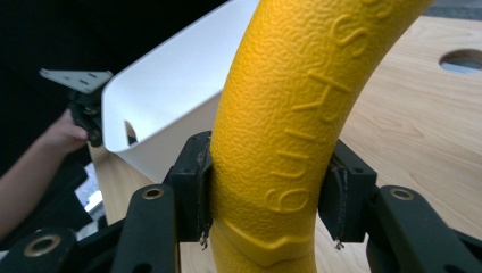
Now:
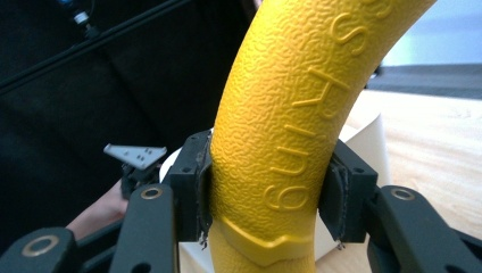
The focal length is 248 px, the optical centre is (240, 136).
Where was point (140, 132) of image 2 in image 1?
[98, 60]
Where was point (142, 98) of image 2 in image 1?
[94, 19]
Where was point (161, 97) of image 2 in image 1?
[116, 18]
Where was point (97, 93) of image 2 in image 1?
[36, 13]
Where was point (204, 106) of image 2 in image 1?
[166, 29]
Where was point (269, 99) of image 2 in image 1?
moved
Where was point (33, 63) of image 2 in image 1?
out of view
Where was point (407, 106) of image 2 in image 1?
hidden
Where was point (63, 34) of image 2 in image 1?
out of view
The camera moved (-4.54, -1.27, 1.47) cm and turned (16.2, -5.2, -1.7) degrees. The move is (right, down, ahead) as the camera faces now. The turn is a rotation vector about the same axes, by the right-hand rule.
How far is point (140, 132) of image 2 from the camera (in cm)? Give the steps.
In image 1: (98, 60)
Lens distortion: small
Corrected for the turn = (98, 60) rotated by (-16.2, 5.2, 1.7) degrees = (133, 131)
Parallax in x = 133 - 140 = -7 px, too small to triangulate
Estimated depth ≈ 129.5 cm
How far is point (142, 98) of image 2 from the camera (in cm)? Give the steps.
In image 1: (94, 19)
Lens distortion: small
Corrected for the turn = (94, 19) rotated by (-16.2, 5.2, 1.7) degrees = (136, 96)
Parallax in x = 136 - 142 = -6 px, too small to triangulate
Estimated depth ≈ 126.3 cm
